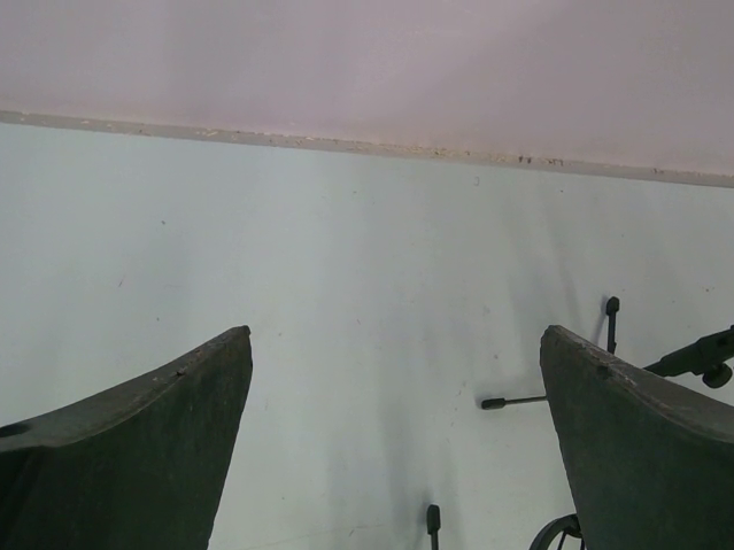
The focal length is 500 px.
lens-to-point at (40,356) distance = 425 millimeters
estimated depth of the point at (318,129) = 579 millimeters
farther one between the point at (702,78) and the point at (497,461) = the point at (702,78)
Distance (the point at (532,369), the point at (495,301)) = 80 millimeters
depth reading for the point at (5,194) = 484 millimeters
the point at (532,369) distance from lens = 498 millimeters
